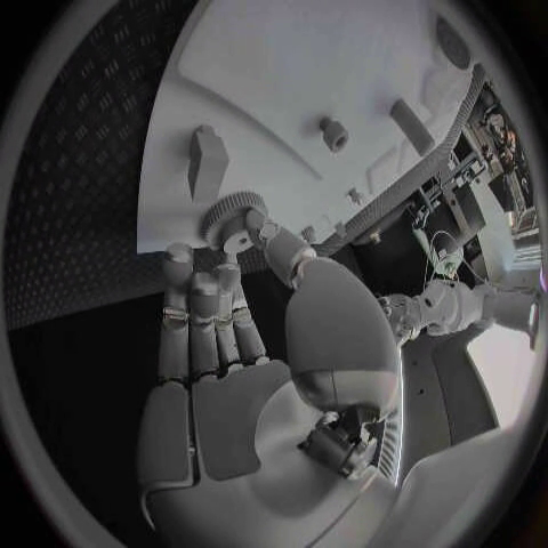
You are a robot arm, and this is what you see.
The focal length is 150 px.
true distance the small rectangular block seen at (206, 160) to the small toothed gear seen at (232, 212) (cm)	6
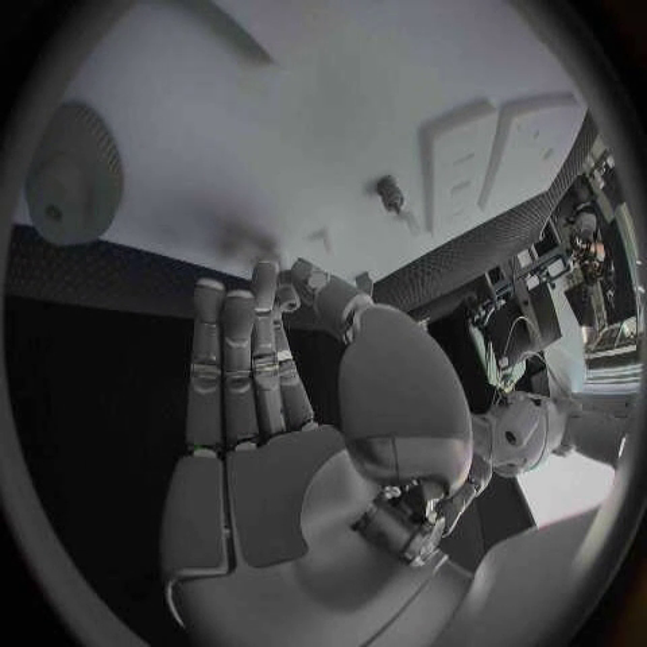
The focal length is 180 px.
true distance the board seen at (339, 121) to the spot at pixel (429, 307) (cm)	137
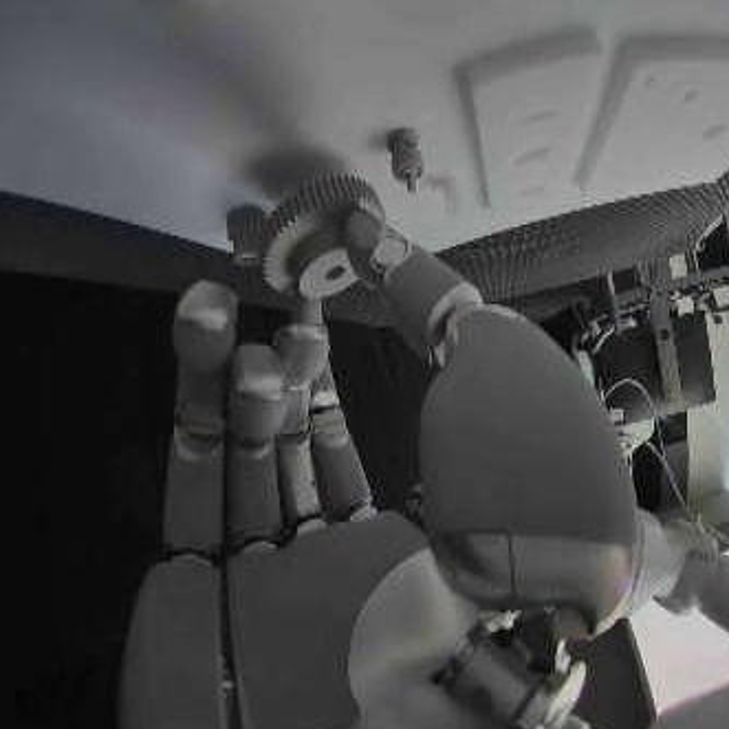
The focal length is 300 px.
true distance the small toothed gear seen at (322, 238) to the short peg seen at (401, 153) (cm)	4
